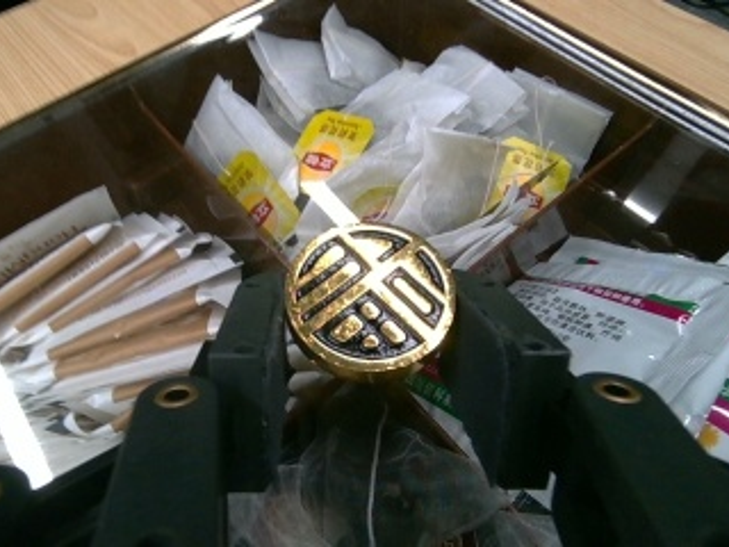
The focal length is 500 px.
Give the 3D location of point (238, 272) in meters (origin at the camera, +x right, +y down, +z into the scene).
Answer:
(-0.039, 0.000, 0.150)

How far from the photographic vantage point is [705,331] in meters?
0.13

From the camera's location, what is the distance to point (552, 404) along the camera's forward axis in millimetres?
73

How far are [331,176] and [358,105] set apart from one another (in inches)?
1.62

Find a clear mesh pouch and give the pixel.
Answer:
(377, 479)

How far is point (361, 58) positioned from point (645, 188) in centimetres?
11.4

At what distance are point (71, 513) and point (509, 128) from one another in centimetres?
16.7

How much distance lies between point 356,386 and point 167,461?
5.8 cm

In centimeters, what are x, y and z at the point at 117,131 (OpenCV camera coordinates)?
(-8.6, -5.0, 16.5)

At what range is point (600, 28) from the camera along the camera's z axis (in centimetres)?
27.7

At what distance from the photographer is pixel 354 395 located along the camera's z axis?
0.361 feet

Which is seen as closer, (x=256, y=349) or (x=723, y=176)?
(x=256, y=349)

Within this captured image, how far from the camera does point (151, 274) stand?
0.494ft

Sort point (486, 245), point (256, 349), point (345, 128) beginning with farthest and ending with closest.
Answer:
point (345, 128), point (486, 245), point (256, 349)

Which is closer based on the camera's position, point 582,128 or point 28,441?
point 28,441

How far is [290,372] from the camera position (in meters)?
0.10

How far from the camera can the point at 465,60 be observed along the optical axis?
187 millimetres

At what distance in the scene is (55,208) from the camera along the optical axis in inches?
5.87
